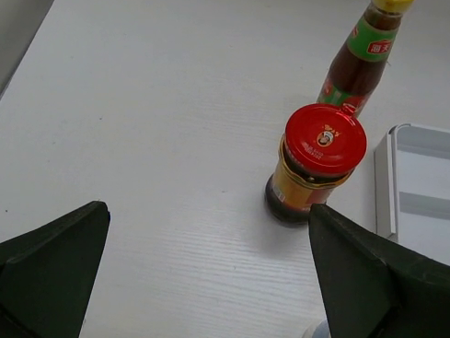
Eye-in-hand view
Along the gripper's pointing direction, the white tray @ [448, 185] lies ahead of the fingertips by 0.166 m.
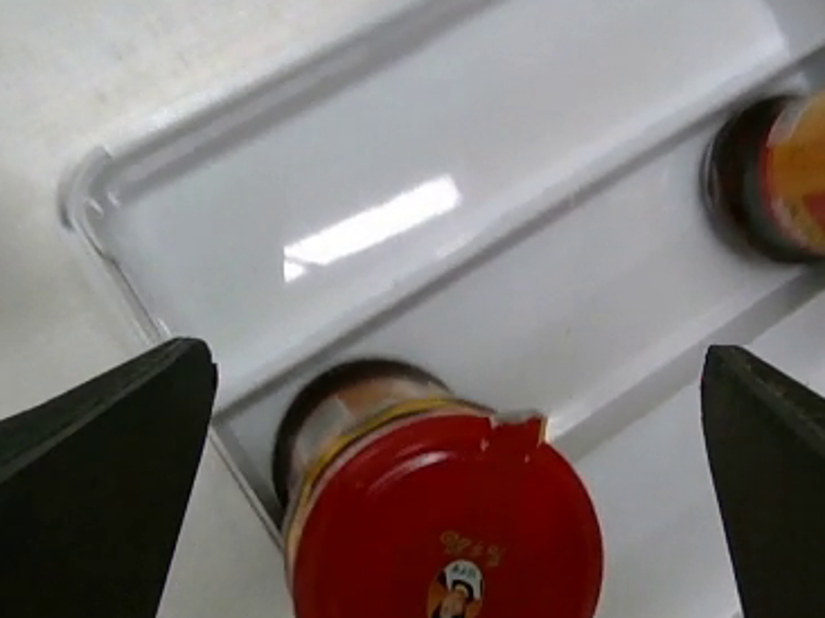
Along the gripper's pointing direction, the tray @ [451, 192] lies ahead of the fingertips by 0.140 m.
